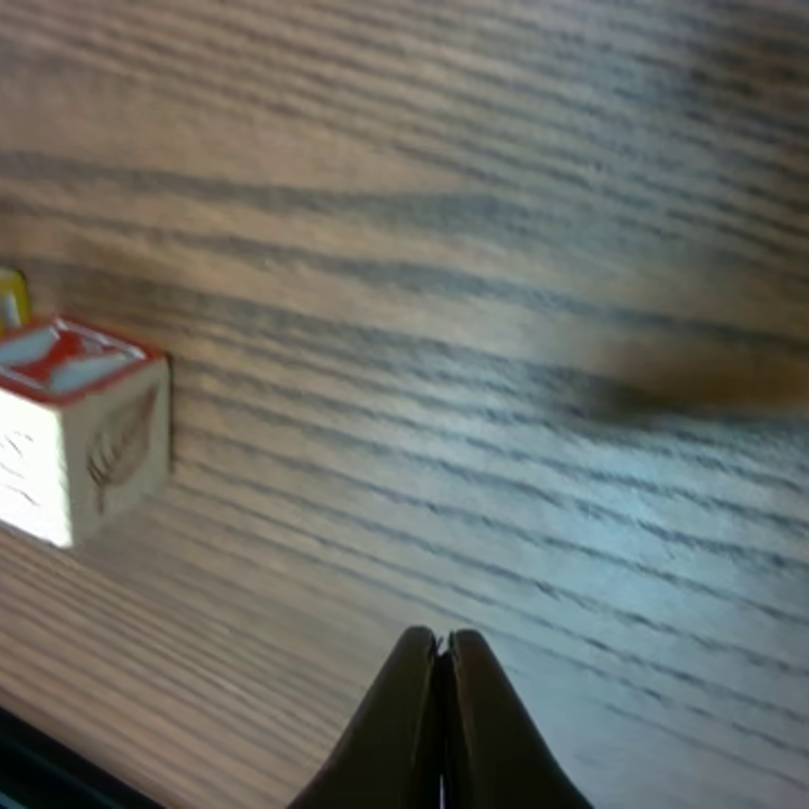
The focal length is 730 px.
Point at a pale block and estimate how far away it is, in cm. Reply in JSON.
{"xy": [52, 394], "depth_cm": 12.6}
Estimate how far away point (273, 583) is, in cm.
16.2
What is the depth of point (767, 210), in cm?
9.6
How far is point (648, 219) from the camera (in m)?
0.10
